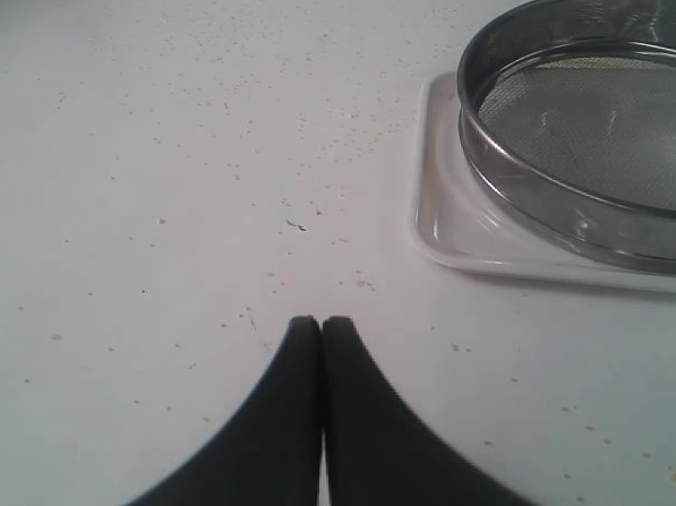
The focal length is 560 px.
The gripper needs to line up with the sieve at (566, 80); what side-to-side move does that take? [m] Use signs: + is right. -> 0.178
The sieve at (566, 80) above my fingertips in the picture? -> yes
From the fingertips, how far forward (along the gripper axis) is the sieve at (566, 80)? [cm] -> 30.3
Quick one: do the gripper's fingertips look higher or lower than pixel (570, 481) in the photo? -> higher
